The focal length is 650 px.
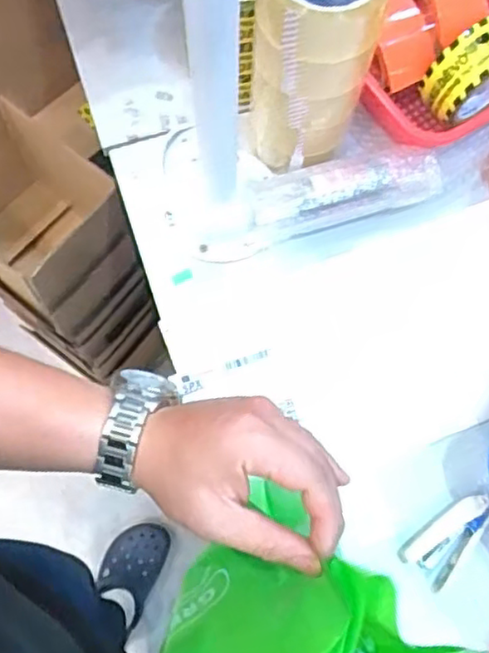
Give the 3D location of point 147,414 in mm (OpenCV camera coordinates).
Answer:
(-54, 48, 359)

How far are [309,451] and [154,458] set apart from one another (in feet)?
0.269

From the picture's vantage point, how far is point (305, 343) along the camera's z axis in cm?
63.6

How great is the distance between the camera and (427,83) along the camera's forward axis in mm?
635

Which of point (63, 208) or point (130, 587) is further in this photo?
point (130, 587)

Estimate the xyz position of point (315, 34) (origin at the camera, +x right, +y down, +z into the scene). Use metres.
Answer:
(0.052, -0.216, 0.478)

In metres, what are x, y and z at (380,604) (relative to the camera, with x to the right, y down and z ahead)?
(0.064, 0.130, 0.303)

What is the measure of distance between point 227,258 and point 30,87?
52.8 cm

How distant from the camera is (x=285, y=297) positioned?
647mm

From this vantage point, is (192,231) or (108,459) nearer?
(108,459)

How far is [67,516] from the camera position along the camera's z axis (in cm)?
129.1

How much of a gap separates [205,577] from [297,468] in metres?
0.146

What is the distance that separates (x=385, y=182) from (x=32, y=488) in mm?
987

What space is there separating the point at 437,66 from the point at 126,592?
100.7 cm

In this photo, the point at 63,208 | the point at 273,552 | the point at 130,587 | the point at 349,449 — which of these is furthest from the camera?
the point at 130,587

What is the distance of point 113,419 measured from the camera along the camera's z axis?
1.161ft

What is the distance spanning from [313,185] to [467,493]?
0.320 metres

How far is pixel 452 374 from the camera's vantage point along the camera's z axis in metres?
0.634

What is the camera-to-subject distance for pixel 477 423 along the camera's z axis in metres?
0.614

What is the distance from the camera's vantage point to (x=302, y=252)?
0.659m

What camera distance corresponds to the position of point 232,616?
14.84 inches

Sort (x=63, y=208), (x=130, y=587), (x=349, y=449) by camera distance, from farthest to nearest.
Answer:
(x=130, y=587) > (x=63, y=208) > (x=349, y=449)

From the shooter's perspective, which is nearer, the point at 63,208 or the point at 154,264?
the point at 154,264
